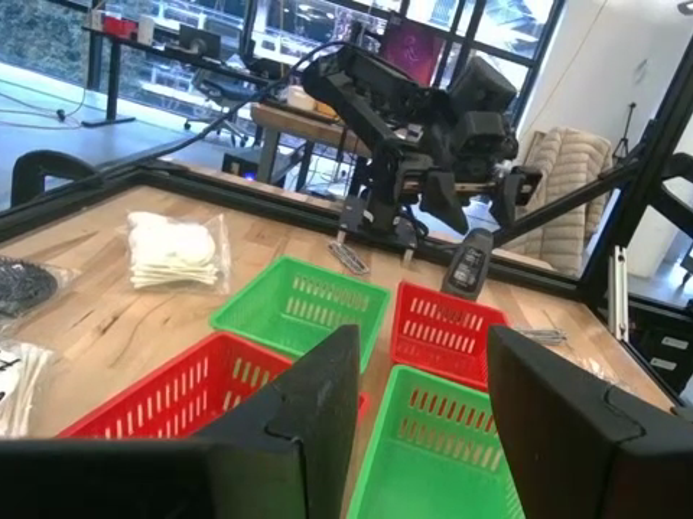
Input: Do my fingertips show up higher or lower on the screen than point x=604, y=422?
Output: higher
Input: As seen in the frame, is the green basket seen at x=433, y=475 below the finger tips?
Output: yes
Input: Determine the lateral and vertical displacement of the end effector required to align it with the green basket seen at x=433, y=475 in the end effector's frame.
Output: 2.2 centimetres to the right, 19.5 centimetres down
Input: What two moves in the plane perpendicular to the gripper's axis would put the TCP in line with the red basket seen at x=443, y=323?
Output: 5.0 centimetres to the right, 17.7 centimetres down
